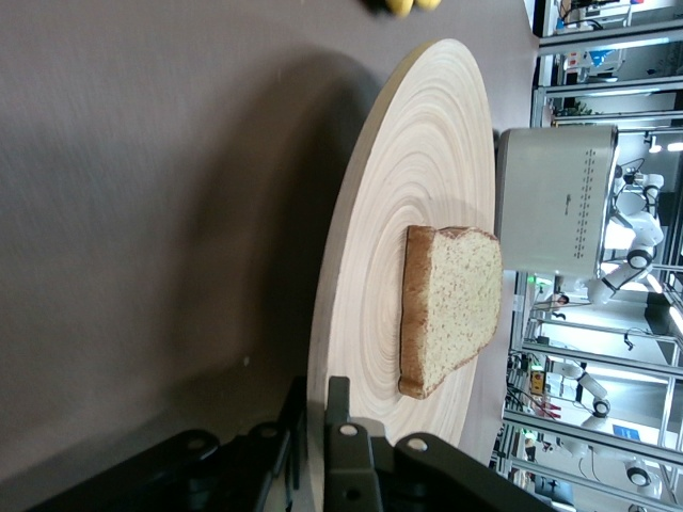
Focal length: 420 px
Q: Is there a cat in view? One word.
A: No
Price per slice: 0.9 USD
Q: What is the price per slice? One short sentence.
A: The price per slice is 0.9 USD.
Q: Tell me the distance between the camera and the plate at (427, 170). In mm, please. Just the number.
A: 241
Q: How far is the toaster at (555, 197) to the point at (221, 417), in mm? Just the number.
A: 622
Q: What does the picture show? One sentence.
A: A black gripper holds the edge of a round wooden board with a slice of bread on it, with a pale boxy appliance and robot arms behind.
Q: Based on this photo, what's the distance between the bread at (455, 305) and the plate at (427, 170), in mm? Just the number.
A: 92
